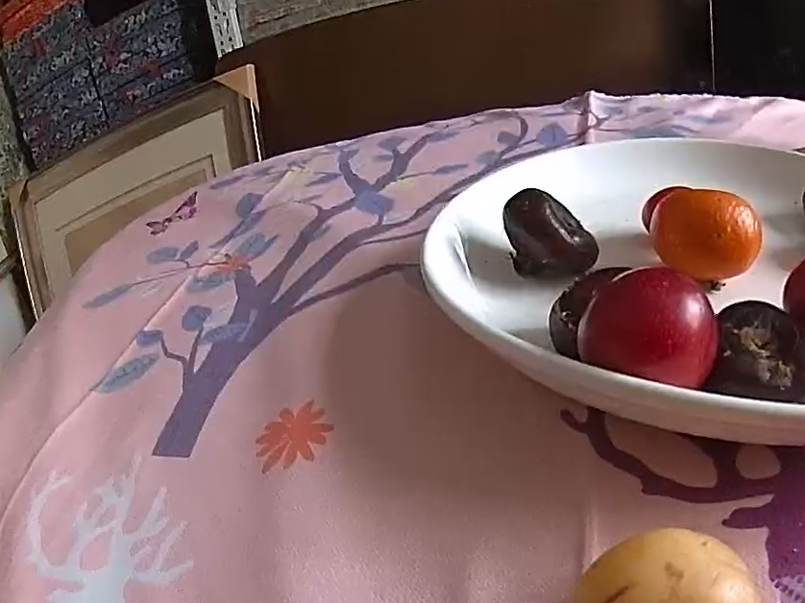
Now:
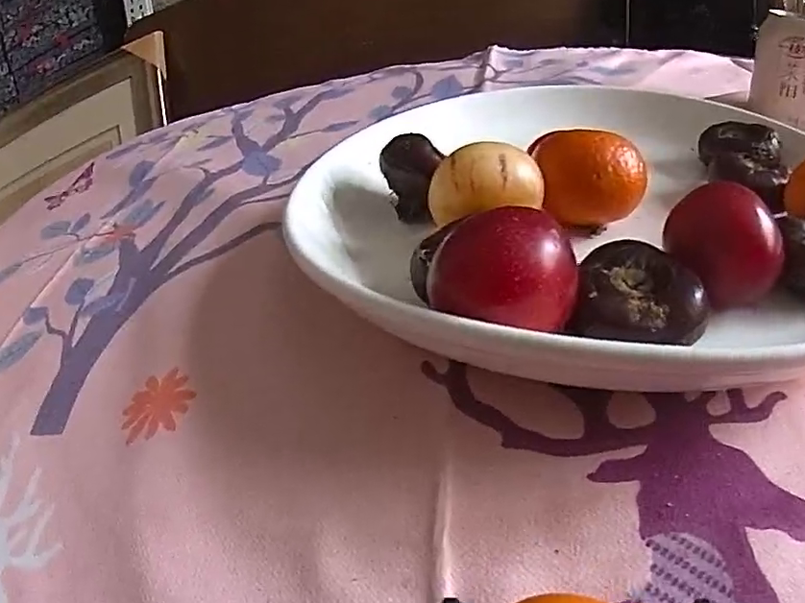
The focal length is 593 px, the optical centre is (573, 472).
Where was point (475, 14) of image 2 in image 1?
[564, 55]
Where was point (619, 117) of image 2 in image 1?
[726, 172]
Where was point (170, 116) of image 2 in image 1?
[267, 149]
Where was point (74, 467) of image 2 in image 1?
[204, 489]
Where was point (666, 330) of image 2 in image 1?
[792, 389]
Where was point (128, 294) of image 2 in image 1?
[250, 325]
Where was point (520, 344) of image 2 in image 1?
[661, 397]
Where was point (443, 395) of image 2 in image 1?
[584, 441]
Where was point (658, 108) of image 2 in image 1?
[762, 164]
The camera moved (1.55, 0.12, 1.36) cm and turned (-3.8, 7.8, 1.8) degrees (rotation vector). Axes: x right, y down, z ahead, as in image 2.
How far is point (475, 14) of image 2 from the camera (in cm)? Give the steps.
Same point in image 1: (564, 55)
Lens distortion: too large to triangulate
Depth by eye ~ 81.3 cm
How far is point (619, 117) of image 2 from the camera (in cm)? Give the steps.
Same point in image 1: (726, 172)
Lens distortion: too large to triangulate
Depth by eye ~ 28.7 cm
